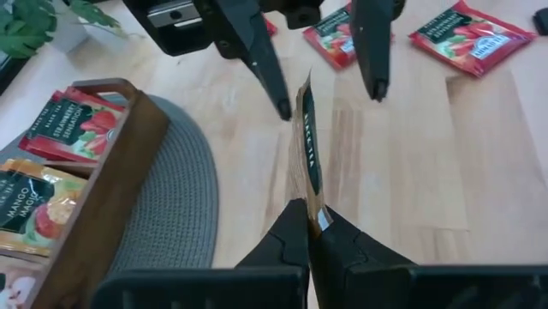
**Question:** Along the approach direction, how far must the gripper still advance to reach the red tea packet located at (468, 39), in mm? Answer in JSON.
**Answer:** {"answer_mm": 162}

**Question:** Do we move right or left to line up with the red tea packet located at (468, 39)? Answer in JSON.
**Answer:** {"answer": "right"}

